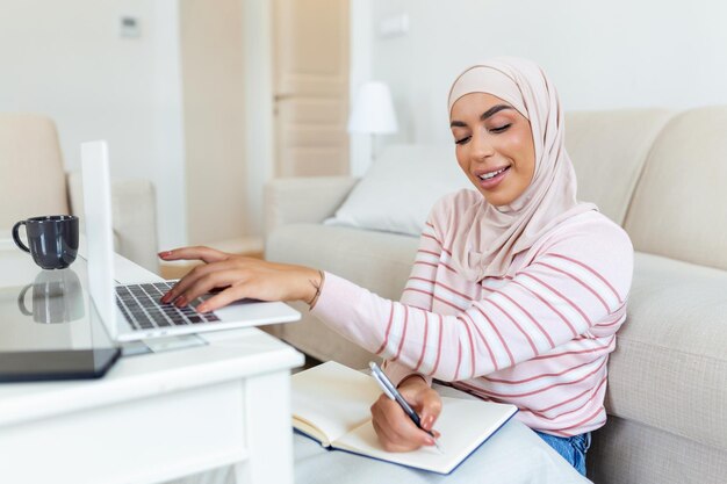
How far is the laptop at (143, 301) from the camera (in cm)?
62.9
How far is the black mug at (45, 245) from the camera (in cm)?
95.8
